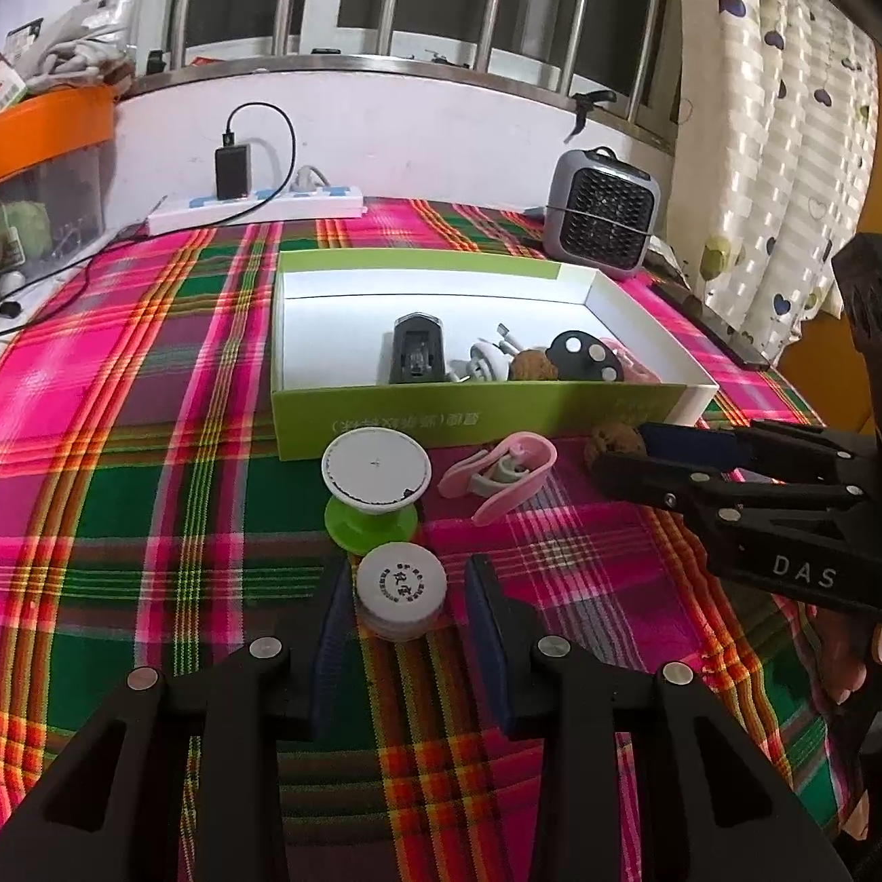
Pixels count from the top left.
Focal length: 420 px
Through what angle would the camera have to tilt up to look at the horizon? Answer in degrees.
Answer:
44 deg
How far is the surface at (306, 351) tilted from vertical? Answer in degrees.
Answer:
88 deg
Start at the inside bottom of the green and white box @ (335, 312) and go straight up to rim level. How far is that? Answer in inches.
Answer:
1.3 inches
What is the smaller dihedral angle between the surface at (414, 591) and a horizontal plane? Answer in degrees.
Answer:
5 deg
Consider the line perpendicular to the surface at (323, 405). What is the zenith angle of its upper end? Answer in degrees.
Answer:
89 deg
